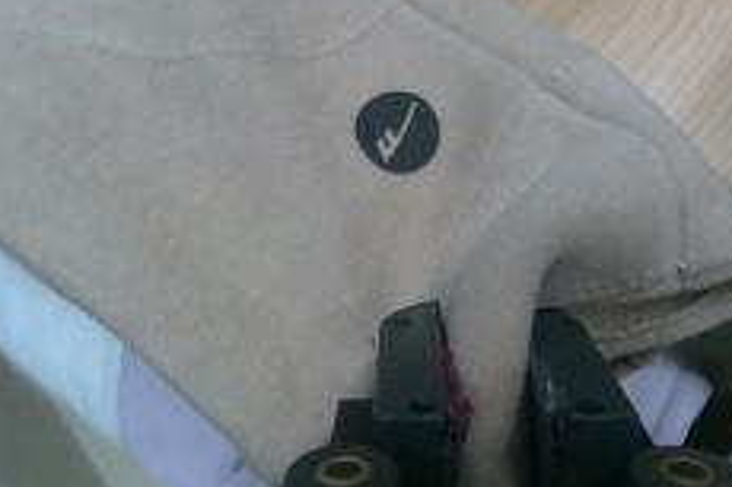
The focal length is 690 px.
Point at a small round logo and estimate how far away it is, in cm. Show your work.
Position in the image: (399, 122)
Edges: (358, 133), (437, 133)
Apparent size = 437 − 358 = 79 px
Real size ≈ 1.5 cm
Distance from the camera = focal length × real size / apparent size = 690 × 1.5 / 79 = 13.1 cm
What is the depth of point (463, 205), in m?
0.121
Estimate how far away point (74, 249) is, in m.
0.118
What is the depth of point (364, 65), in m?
0.143
